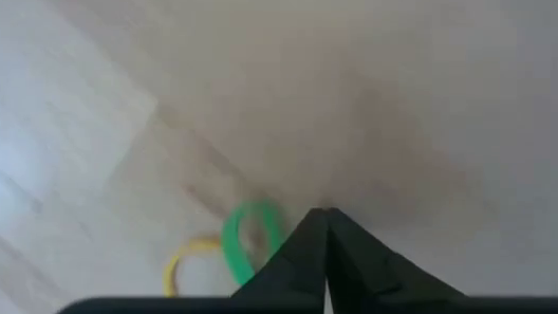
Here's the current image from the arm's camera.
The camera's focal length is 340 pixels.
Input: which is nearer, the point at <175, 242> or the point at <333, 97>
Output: point at <333, 97>
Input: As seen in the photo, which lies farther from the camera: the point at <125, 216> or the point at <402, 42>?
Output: point at <125, 216>
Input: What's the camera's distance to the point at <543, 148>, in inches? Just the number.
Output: 3.6
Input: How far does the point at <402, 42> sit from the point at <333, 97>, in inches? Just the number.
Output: 0.9
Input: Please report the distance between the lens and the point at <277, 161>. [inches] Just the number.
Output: 4.3
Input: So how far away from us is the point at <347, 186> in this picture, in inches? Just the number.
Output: 4.2
